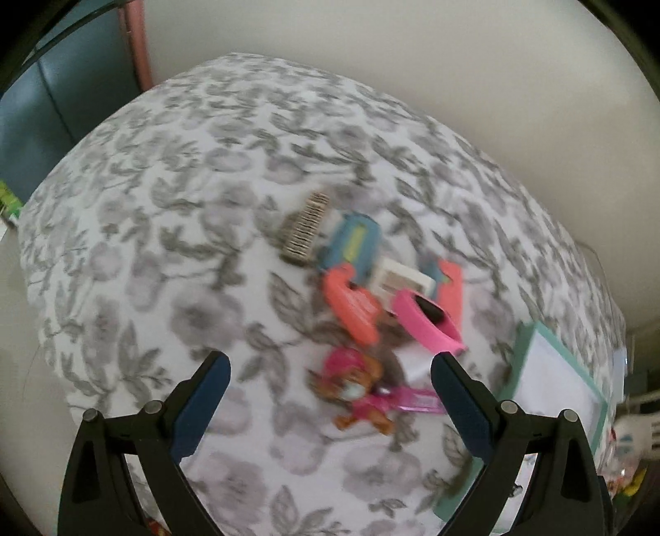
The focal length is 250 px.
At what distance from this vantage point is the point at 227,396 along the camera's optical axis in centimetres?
17.9

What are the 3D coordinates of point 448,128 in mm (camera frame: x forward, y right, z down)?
(361, 218, -283)

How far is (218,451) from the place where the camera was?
16.0cm

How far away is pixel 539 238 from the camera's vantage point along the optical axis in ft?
0.96

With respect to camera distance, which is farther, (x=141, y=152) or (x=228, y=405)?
(x=141, y=152)

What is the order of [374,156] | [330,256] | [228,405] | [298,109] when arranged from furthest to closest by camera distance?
[298,109], [374,156], [330,256], [228,405]

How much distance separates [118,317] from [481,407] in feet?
0.93

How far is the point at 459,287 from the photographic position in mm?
220

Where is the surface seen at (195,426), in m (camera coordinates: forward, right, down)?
(0.070, -0.047, 0.050)

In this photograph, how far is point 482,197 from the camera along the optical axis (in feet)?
0.99

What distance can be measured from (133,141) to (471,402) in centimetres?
50.6

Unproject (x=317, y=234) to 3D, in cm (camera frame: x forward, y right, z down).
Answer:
(24.2, -1.1, -4.7)

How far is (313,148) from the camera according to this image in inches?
11.42

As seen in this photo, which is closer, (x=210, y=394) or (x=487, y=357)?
(x=210, y=394)

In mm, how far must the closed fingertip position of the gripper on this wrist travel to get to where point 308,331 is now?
80

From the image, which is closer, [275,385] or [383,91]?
[275,385]

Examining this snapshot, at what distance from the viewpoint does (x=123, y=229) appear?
218 millimetres

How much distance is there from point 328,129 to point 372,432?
36.7 centimetres

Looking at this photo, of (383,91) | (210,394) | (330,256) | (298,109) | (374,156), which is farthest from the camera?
(383,91)

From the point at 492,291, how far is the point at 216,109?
47.5cm

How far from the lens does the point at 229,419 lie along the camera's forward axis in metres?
0.17

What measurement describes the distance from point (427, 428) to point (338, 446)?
0.08 metres

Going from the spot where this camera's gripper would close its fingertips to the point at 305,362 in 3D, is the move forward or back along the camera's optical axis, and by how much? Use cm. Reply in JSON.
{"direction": "forward", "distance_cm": 6.8}

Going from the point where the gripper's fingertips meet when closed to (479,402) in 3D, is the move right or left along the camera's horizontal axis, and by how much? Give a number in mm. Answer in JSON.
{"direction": "right", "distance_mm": 52}

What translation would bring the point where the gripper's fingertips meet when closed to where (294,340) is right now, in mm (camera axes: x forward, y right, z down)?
(74, -28, 12)

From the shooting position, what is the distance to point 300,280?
22.4cm

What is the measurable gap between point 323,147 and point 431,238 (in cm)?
17.6
